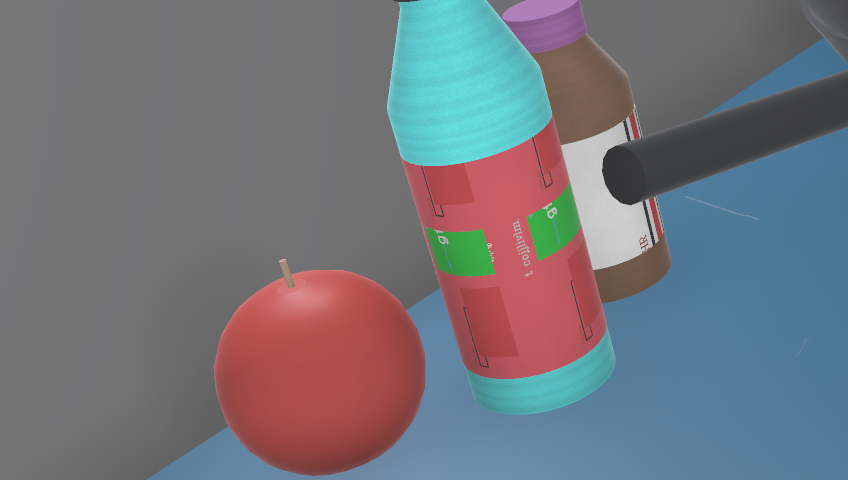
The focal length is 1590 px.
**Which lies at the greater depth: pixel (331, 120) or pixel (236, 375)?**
Pixel (331, 120)

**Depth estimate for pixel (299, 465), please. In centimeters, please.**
53.9 cm

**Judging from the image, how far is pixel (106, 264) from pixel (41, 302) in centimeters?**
2.8 cm

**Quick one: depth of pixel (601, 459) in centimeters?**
52.2 cm

